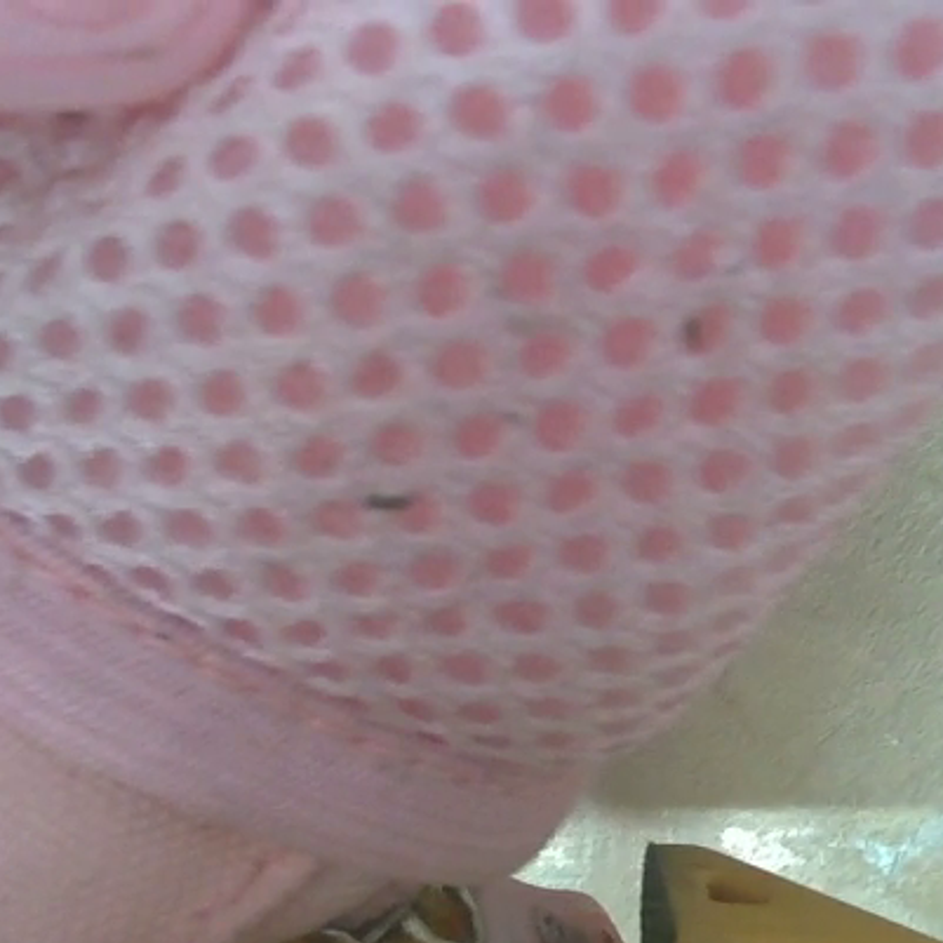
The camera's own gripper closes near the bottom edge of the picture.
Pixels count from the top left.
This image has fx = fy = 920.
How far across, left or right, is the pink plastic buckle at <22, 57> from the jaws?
26 millimetres left
